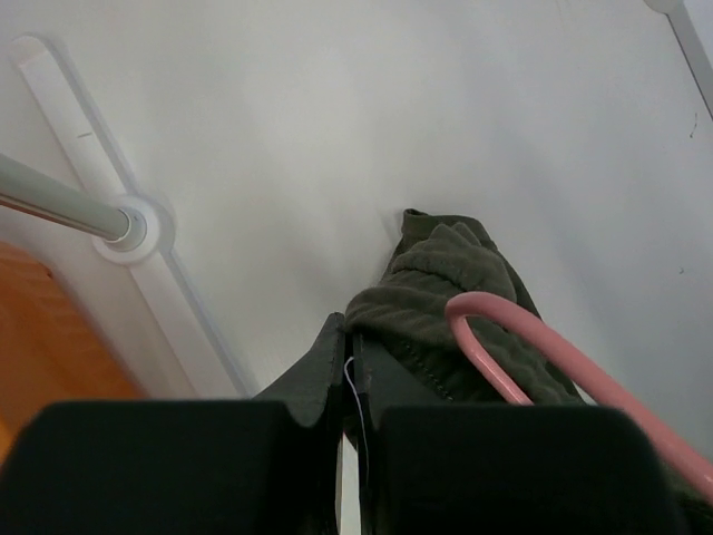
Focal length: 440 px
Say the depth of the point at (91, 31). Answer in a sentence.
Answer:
That's 38.1 cm.
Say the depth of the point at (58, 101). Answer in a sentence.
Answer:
That's 35.9 cm.
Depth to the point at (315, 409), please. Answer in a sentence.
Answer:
Its depth is about 7.2 cm.
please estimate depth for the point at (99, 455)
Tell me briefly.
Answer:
Around 3.2 cm.
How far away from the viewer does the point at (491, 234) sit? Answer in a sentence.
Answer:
It's about 37.2 cm away.
